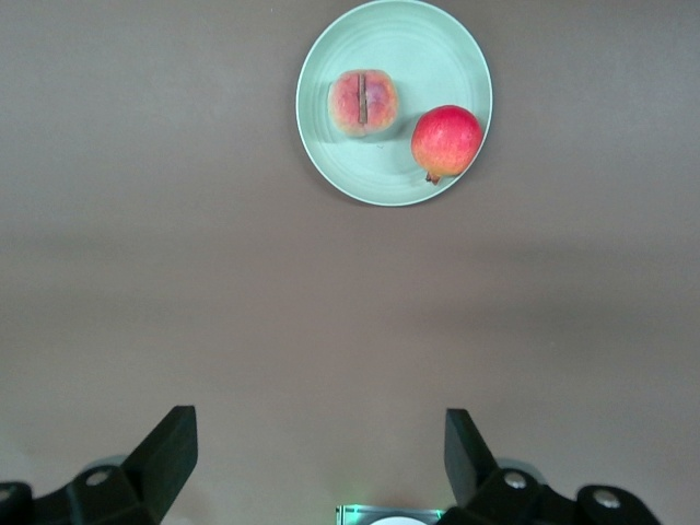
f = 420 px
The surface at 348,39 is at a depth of 19.1 in.
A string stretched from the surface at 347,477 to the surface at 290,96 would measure 21.4 in.
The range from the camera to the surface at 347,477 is 25.0 in.
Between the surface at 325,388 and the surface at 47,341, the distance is 16.0 in.
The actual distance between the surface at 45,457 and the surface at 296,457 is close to 15.6 in.
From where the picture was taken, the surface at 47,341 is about 23.8 in away.
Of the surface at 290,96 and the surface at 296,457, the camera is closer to the surface at 290,96.
